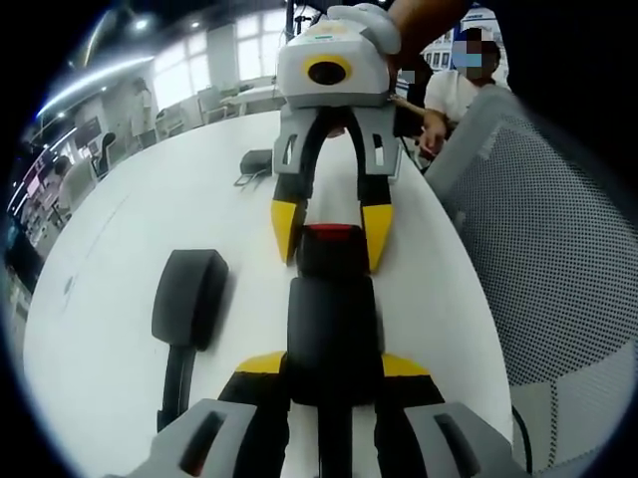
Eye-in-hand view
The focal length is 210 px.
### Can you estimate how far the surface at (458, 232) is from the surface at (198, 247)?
0.299 m

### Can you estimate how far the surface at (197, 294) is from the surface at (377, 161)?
0.162 m

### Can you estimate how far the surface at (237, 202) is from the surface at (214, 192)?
0.054 m

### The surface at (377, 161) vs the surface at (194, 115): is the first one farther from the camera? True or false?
false

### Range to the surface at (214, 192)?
0.247 m

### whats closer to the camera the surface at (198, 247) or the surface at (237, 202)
the surface at (198, 247)

